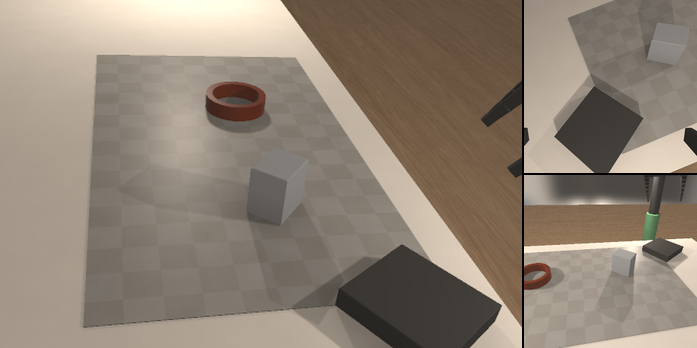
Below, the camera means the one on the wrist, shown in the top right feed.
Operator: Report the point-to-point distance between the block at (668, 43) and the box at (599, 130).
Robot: 20.2 cm
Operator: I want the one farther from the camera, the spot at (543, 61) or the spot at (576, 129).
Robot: The spot at (543, 61)
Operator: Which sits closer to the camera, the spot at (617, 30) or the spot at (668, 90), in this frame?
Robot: The spot at (668, 90)
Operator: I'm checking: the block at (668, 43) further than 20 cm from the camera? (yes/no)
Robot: Yes
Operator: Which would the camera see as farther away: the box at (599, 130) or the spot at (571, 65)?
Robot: The spot at (571, 65)
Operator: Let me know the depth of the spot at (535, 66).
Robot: 35.9 cm
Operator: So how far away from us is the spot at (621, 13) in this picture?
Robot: 40.6 cm
